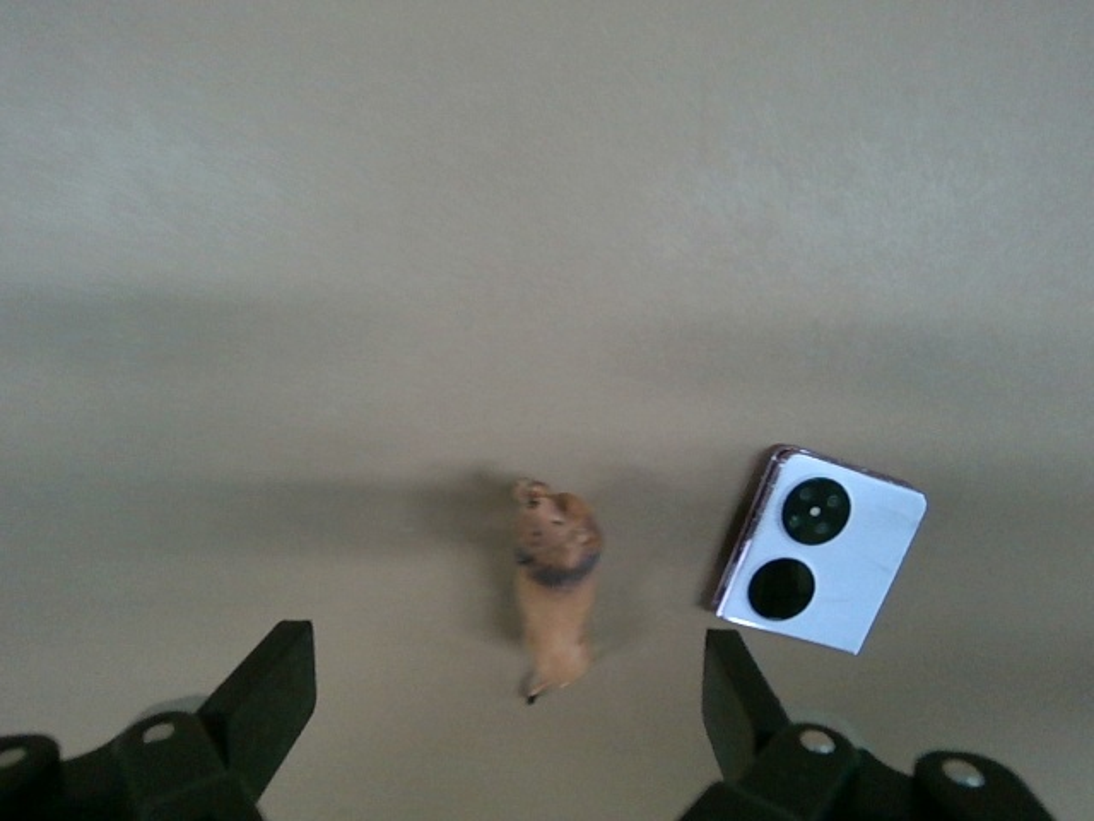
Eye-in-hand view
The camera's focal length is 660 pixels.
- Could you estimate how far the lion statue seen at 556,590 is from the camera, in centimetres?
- 24.4 centimetres
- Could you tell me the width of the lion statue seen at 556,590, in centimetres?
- 3.0 centimetres
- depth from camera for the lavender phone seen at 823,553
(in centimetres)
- 29.6 centimetres
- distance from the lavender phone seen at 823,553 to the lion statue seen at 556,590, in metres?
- 0.131 metres
